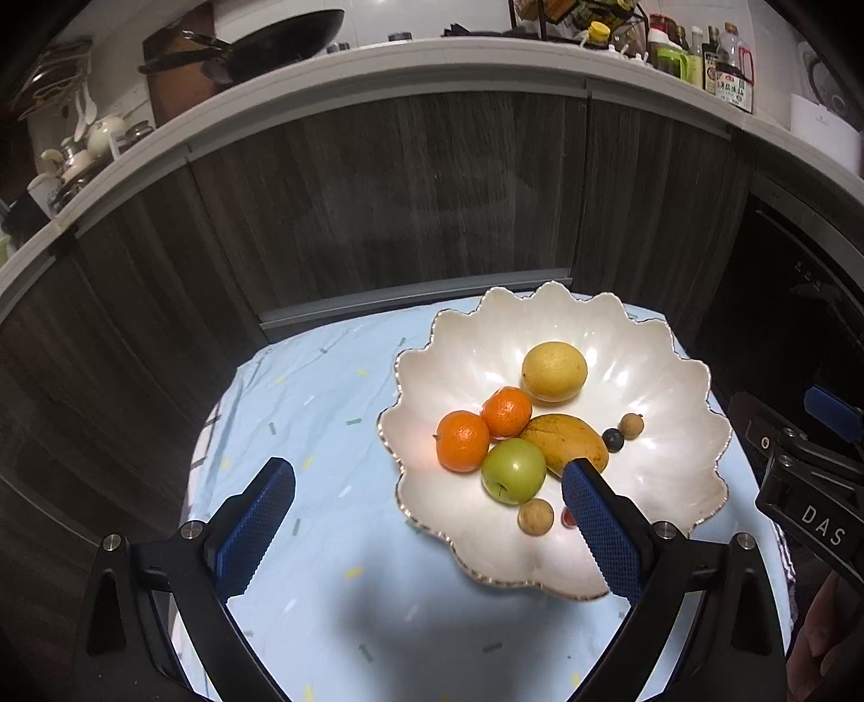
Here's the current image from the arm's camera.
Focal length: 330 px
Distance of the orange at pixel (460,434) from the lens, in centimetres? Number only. 24.4
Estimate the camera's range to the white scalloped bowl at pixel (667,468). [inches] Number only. 8.7
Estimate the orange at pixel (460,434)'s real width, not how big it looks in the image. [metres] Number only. 0.041
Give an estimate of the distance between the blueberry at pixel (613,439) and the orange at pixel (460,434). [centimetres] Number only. 13.7
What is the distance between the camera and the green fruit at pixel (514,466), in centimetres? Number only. 21.9
